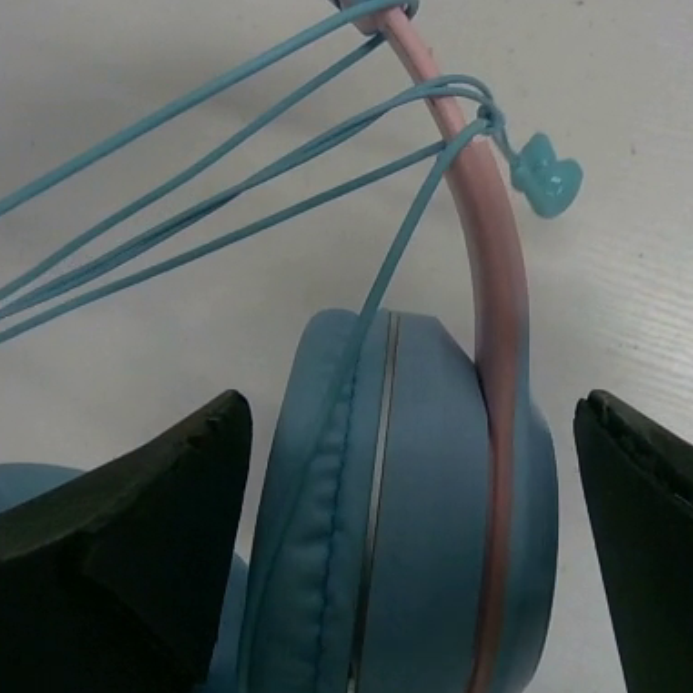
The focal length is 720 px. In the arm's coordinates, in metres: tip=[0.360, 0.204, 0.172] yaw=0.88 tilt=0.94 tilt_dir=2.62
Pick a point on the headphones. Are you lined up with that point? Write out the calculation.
Headphones: at (399, 579)
Where the gripper would land if lowered straight down: (402, 405)
Offset right in the image ~ 0.006 m
Offset up in the image ~ -0.025 m
Image right, in the arm's axes = (cos(yaw), sin(yaw)) = (cos(0.88), sin(0.88)) = (0.637, 0.771)
Image up, in the arm's axes = (-sin(yaw), cos(yaw)) = (-0.771, 0.637)
Move = offset right * image right + offset up * image up = 0.006 * (0.637, 0.771) + (-0.025) * (-0.771, 0.637) = (0.023, -0.011) m
Goal = tip + move = (0.360, 0.204) + (0.023, -0.011) = (0.383, 0.193) m
Distance to move = sqrt(0.023**2 + (-0.011)**2) = 0.025 m
Lined up (within 0.02 m)? 0.025 >= 0.02, so no
